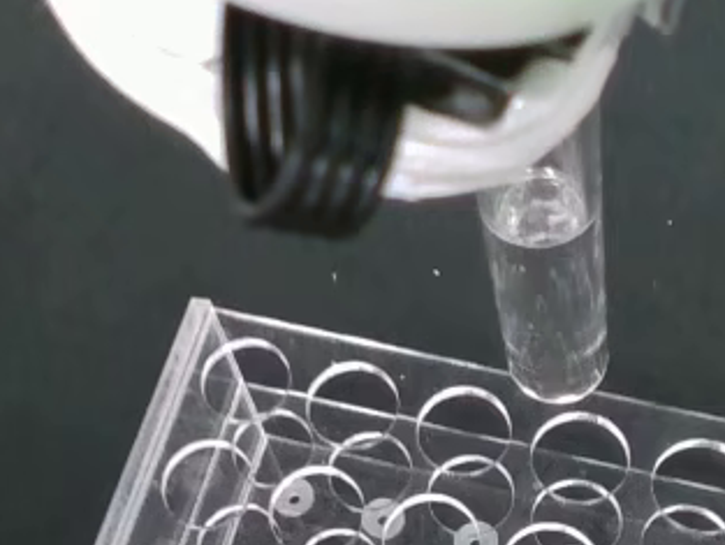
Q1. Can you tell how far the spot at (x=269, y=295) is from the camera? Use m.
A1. approximately 0.385 meters

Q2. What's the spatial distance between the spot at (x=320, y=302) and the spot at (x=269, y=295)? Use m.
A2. approximately 0.014 meters

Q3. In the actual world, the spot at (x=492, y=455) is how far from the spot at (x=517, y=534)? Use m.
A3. approximately 0.021 meters

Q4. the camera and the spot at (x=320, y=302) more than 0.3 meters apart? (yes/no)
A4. yes

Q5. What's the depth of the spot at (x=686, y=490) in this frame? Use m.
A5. approximately 0.343 meters

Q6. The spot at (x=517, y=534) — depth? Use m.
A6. approximately 0.339 meters

